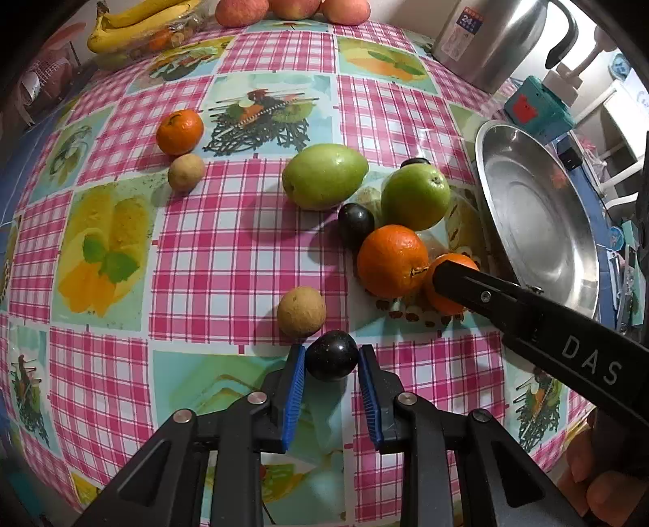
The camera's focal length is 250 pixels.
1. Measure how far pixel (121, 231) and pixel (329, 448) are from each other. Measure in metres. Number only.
0.20
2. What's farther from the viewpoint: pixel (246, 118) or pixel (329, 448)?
pixel (246, 118)
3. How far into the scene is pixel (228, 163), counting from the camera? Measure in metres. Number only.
0.15
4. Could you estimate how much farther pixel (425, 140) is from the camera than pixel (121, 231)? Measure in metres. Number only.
0.05
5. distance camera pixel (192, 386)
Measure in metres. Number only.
0.12
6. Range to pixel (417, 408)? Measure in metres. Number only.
0.07
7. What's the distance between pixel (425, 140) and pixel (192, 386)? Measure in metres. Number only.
0.26
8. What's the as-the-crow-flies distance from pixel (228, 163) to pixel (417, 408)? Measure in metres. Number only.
0.18
